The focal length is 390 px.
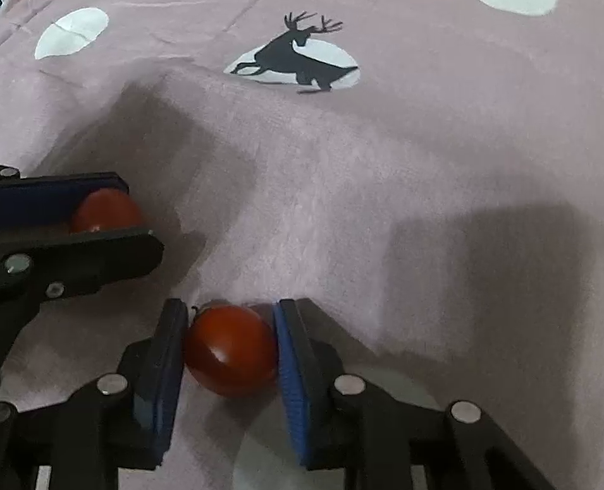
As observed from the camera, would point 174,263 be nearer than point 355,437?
No

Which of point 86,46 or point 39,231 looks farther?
point 86,46

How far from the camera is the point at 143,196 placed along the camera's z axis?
0.475 feet

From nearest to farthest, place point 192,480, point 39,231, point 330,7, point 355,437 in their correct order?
point 355,437 < point 192,480 < point 39,231 < point 330,7

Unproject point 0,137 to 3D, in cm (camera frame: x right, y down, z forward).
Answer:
(-19.0, -6.7, 18.6)

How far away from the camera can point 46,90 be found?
0.194 metres

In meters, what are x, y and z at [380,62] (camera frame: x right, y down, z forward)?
(0.045, -0.095, 0.187)

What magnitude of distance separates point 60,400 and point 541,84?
0.272 m

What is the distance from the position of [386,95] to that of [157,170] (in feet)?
0.361

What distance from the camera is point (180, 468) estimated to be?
0.354 feet

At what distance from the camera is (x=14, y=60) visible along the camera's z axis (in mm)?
232

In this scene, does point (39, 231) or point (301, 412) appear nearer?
point (301, 412)

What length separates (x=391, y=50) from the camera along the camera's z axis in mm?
192

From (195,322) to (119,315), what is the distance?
42 millimetres

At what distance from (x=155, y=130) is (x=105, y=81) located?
79 millimetres

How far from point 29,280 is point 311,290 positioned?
8.7 cm

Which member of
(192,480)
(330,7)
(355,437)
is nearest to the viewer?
(355,437)

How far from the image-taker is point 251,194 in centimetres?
13.9

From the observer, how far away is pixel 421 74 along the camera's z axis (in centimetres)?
18.1

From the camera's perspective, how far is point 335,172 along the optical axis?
0.130 m

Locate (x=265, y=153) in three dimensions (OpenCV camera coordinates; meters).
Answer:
(-0.013, -0.033, 0.138)

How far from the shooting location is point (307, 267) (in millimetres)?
131

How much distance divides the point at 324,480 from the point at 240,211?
0.319ft
